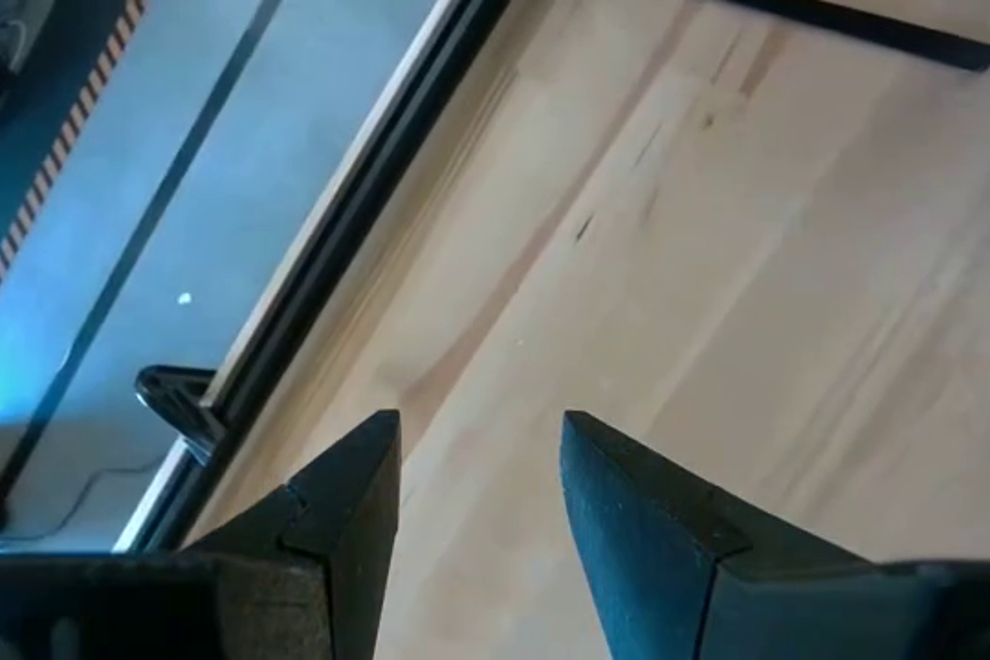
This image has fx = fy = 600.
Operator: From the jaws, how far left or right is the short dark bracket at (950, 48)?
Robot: 0.195 meters to the right
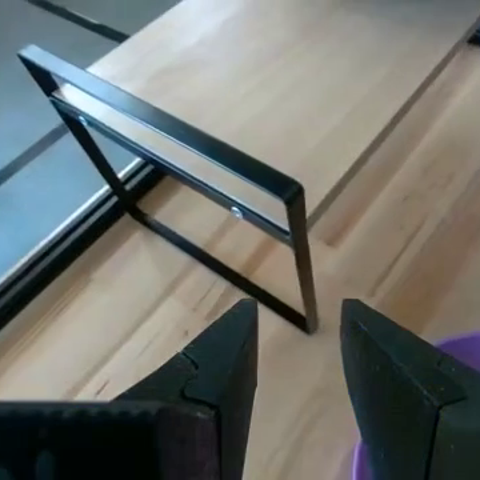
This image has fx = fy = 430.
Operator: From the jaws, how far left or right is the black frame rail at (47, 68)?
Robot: 0.133 meters to the left
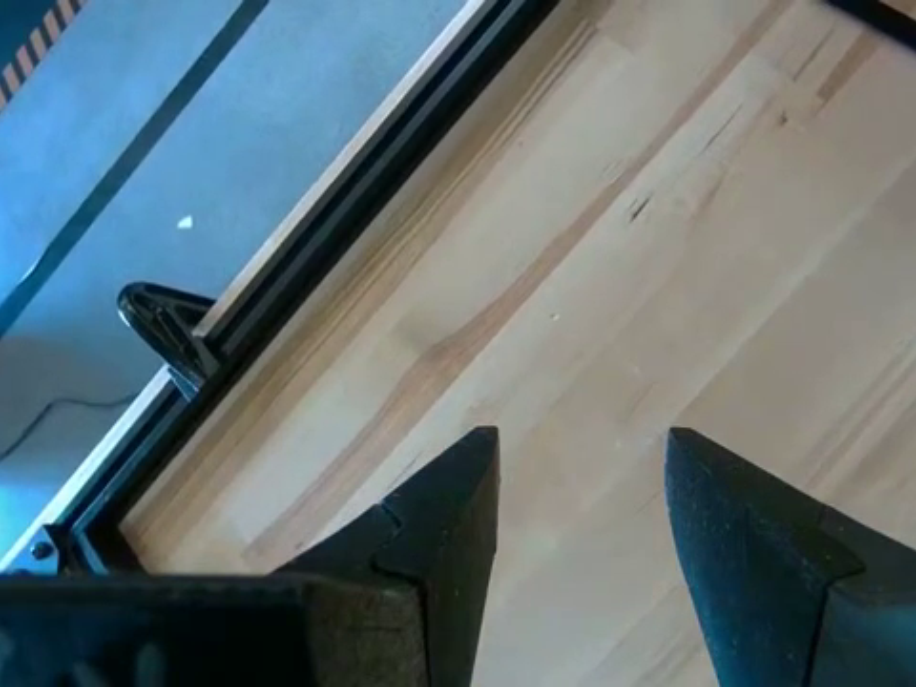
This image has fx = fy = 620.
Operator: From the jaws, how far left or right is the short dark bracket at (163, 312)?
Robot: 0.208 meters to the left
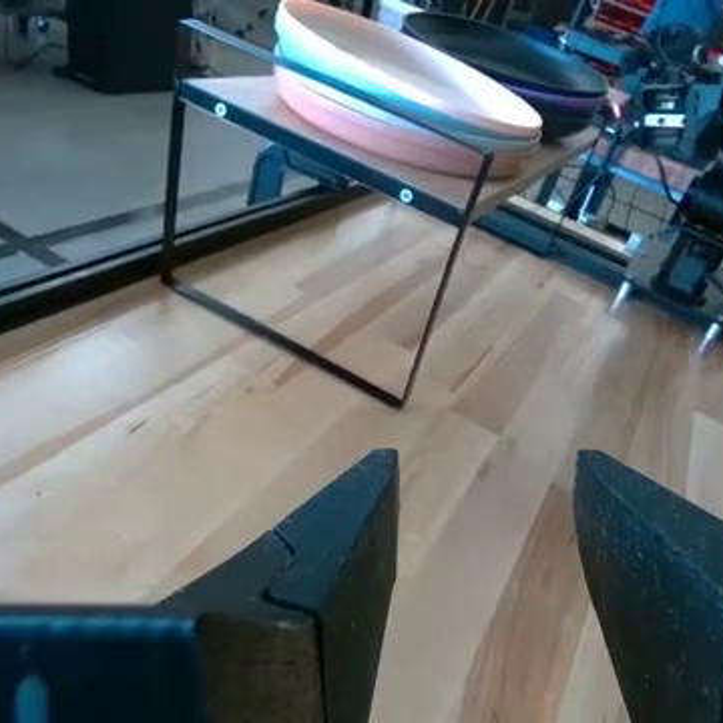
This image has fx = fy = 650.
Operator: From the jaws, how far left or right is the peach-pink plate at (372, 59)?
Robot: 0.046 meters to the left
